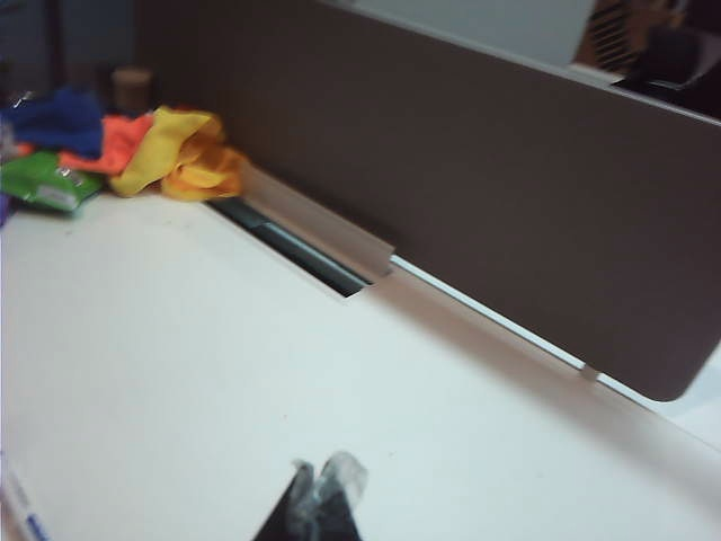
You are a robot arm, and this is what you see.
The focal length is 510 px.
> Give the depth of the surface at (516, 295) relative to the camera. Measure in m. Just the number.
0.705
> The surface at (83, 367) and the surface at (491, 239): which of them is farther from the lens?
surface at (491, 239)
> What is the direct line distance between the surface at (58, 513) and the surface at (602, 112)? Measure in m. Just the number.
0.644
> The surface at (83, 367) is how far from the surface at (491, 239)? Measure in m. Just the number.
0.517
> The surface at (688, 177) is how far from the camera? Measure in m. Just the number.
0.530
